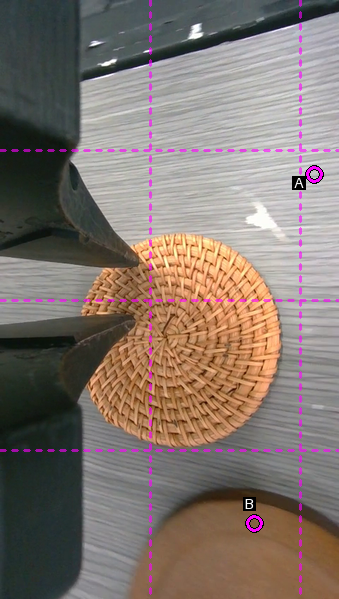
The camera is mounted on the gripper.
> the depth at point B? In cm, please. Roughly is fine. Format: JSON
{"result_cm": 11}
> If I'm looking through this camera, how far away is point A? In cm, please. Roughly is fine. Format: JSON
{"result_cm": 13}
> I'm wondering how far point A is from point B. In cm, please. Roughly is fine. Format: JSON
{"result_cm": 14}
